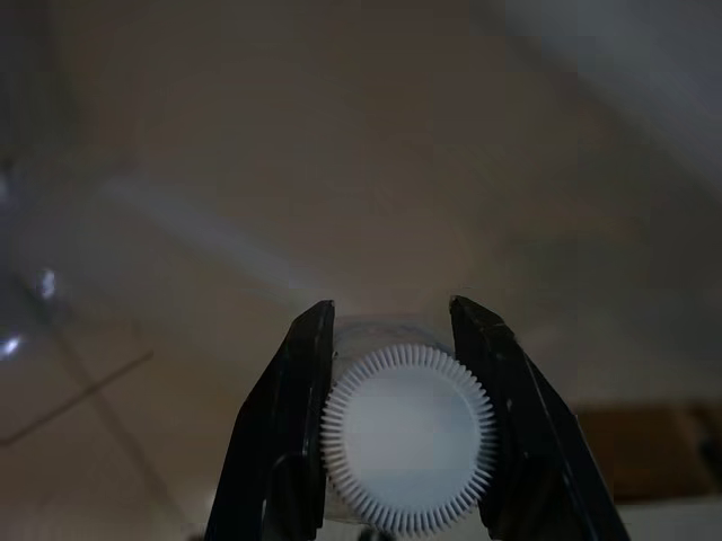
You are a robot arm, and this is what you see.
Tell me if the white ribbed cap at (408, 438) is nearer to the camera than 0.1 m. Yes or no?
yes
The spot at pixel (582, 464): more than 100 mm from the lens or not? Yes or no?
no
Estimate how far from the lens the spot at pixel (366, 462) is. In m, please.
Its depth is about 0.070 m.
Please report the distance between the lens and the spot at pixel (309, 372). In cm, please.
Approximately 7.7 cm.
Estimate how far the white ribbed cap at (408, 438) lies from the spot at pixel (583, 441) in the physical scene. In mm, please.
Around 27 mm, point to point.
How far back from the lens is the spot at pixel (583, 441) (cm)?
It's 7.1 cm away.
